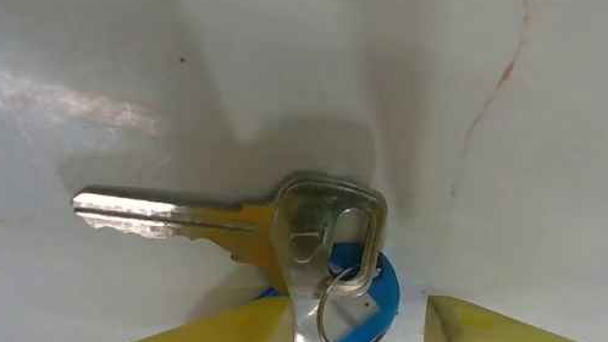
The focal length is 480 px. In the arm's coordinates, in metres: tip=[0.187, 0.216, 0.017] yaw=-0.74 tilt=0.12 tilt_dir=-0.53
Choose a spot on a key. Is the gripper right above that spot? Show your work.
Key: at (285, 233)
Spot straight below the gripper: (359, 312)
Gap right in the image ~ -0.013 m
Gap up in the image ~ 0.020 m
Image right, in the arm's axes = (cos(yaw), sin(yaw)) = (cos(-0.74), sin(-0.74)) = (0.738, -0.674)
Image up, in the arm's axes = (-sin(yaw), cos(yaw)) = (0.674, 0.738)
Move = gap right * image right + gap up * image up = -0.013 * (0.738, -0.674) + 0.020 * (0.674, 0.738) = (0.004, 0.024) m
New position = tip + move = (0.187, 0.216) + (0.004, 0.024) = (0.191, 0.240) m
Distance to move = sqrt(0.004**2 + 0.024**2) = 0.024 m
Lined up (within 0.02 m)? 0.024 >= 0.02, so no
